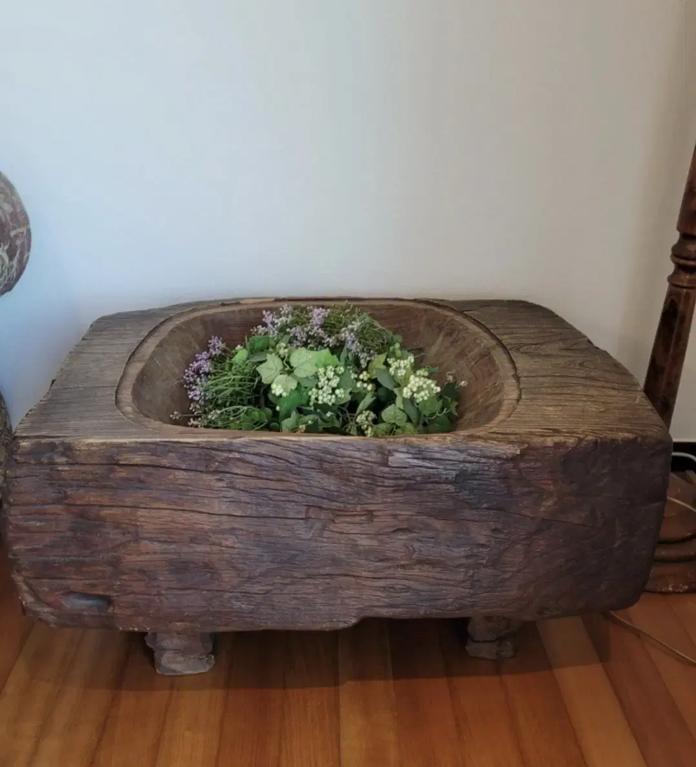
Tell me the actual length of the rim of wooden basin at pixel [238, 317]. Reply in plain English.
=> I'd put the rim of wooden basin at pixel [238, 317] at 0.56 m.
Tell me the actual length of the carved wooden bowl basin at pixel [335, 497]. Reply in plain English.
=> It's 0.83 m long.
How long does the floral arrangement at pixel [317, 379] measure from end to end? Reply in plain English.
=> Roughly 0.39 m at its longest.
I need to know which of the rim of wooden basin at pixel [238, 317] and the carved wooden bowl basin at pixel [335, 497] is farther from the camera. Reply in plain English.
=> It would be the rim of wooden basin.
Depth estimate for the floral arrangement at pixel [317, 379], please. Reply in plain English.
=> 1.48 m from the camera.
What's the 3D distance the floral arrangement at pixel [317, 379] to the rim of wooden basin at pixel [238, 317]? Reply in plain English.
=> The distance is about 0.22 m.
